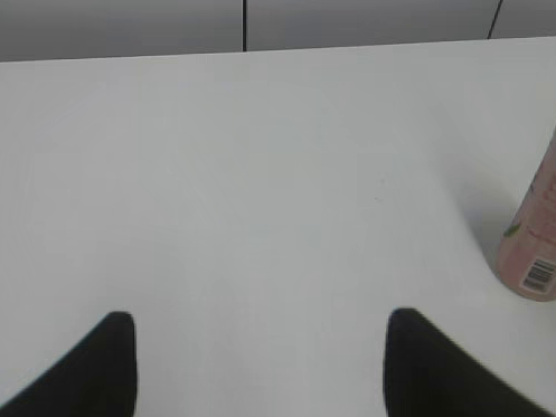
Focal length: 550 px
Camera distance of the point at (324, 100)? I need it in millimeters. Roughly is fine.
635
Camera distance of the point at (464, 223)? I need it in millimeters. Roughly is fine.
504
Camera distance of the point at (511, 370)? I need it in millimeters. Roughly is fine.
402
